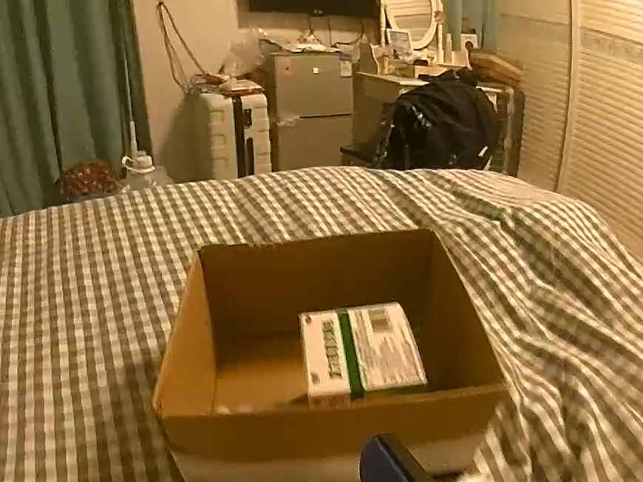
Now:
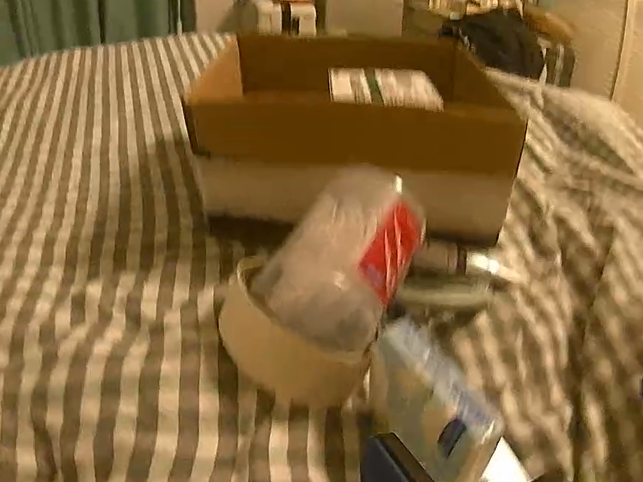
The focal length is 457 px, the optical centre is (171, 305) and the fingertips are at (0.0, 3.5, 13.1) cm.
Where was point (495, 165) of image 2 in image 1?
[468, 427]
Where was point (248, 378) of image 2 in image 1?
out of view
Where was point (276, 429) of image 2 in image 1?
out of view
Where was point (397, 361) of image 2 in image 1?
out of view
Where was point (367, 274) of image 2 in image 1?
out of view
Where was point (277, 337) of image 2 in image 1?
out of view
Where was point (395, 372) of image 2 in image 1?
out of view
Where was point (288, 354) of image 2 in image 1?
out of view
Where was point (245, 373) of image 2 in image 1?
out of view
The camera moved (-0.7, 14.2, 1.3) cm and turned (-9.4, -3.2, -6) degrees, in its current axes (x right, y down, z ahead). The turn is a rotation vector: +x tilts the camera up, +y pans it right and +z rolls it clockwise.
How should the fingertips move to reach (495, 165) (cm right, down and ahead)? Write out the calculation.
In image 1: (468, 427)
Lens distortion: too large to triangulate
Estimated depth: about 21.9 cm
Right of the camera: about 19.9 cm
Down from the camera: about -8.6 cm
From the fingertips = (right, down, depth) - fingertips = (19.9, -8.6, 21.9) - (0.0, 3.5, 13.1) = (19.9, -12.1, 8.8) cm
Is that point where the fingertips would close? no
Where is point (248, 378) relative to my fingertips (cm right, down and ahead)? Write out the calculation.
In image 1: out of view, so can't triangulate
Estimated depth: about 20.9 cm
Right of the camera = (x - centre x) * depth / focal length = (248 - 171) * 20.9 / 457 = 3.5 cm
Down from the camera = (y - centre y) * depth / focal length = (378 - 305) * 20.9 / 457 = 3.3 cm
From the fingertips = (right, down, depth) - fingertips = (3.5, 3.3, 20.9) - (0.0, 3.5, 13.1) = (3.5, -0.2, 7.8) cm
Is that point where the fingertips would close? no
